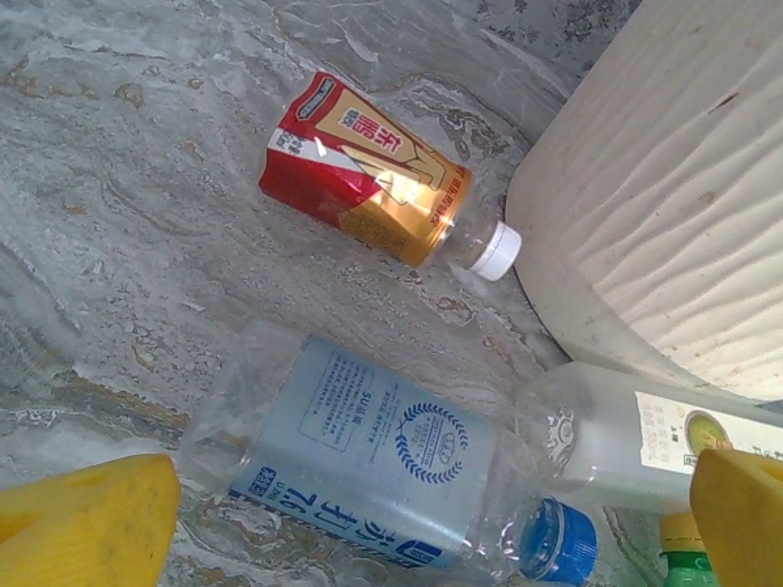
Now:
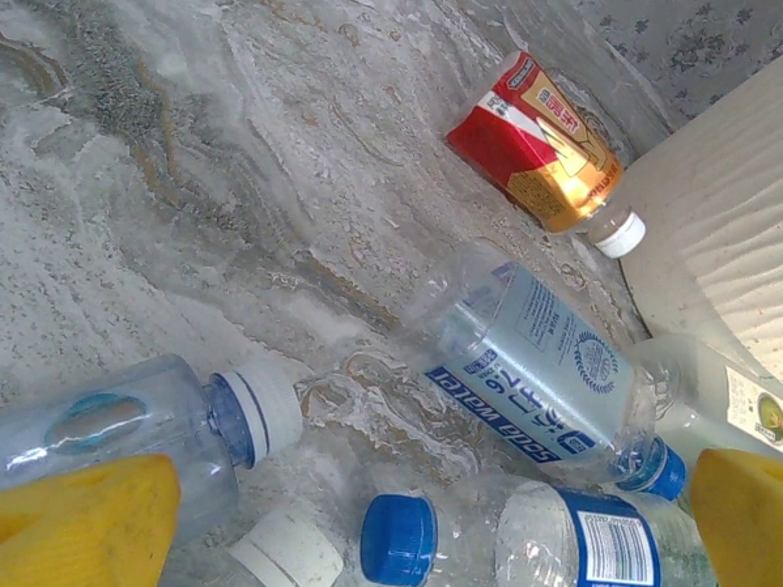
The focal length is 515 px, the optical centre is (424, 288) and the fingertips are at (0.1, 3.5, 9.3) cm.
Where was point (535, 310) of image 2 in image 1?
[331, 398]
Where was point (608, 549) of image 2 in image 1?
out of view
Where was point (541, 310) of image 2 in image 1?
[342, 395]
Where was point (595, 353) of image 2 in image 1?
[430, 431]
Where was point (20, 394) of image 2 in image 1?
out of view
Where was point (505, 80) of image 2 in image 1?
[293, 111]
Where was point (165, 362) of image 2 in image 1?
out of view
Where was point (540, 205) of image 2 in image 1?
[382, 243]
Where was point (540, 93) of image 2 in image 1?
[344, 116]
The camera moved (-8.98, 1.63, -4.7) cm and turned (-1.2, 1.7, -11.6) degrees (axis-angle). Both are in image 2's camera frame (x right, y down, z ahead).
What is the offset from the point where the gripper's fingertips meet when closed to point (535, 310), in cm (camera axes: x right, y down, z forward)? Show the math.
Same point in image 1: (331, 398)
Lens distortion: small
Corrected for the turn = (331, 398) rotated by (1.2, -1.7, 11.6) degrees = (296, 365)
Parallax in x = 296 - 535 = -239 px
Pixels from centre = 296 - 424 = -128 px
Depth = (focal length · move right - pixels from centre · move ahead) / parallax = (515 · (-8.98) - (-128) · (-4.7)) / (-239) = (-4624.7 - 601.6) / (-239) = -5226.3 / (-239) = 21.9 cm
Right of the camera = (x - centre x) · depth / focal length = (535 - 424) · 21.9 / 515 = 4.7 cm
Down from the camera = (y - centre y) · depth / focal length = (310 - 288) · 21.9 / 515 = 0.9 cm
From the fingertips = (right, down, depth) - fingertips = (4.7, 0.9, 21.9) - (0.1, 3.5, 9.3) = (4.6, -2.6, 12.6) cm
Would closing now pinch that exact spot? no
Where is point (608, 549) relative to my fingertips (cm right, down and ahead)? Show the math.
Same point in image 1: out of view, so can't triangulate
Depth ≈ 19.5 cm
Right of the camera ≈ 7.1 cm
Down from the camera ≈ 10.0 cm
From the fingertips = (right, down, depth) - fingertips = (7.1, 10.0, 19.5) - (0.1, 3.5, 9.3) = (7.0, 6.5, 10.2) cm
Would closing now pinch that exact spot? no
